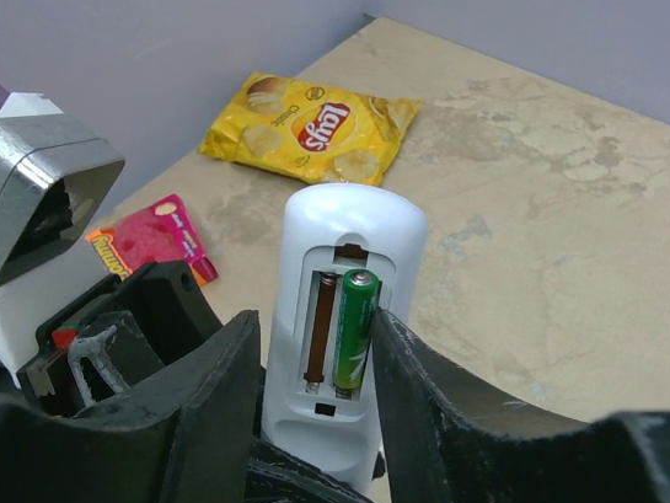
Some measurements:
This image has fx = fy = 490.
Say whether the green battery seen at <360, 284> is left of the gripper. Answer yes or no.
no
